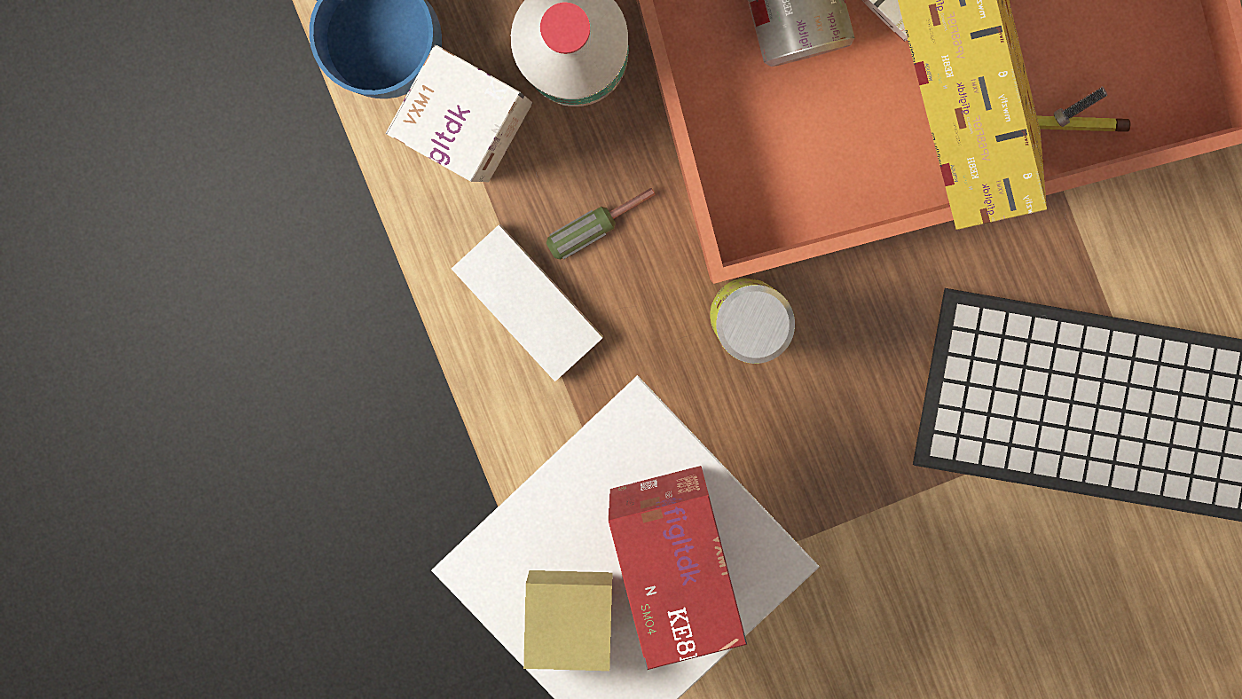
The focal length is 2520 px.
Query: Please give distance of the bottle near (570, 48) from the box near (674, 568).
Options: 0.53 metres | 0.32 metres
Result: 0.32 metres
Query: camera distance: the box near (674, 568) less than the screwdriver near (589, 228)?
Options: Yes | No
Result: Yes
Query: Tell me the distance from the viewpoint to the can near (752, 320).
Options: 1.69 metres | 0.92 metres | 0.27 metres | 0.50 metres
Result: 1.69 metres
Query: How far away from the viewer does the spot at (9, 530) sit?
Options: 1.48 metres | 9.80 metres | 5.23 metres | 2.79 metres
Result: 2.79 metres
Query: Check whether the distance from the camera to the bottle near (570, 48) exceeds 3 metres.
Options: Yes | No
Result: No
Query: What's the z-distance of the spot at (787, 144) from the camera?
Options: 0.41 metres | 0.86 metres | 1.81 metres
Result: 1.81 metres
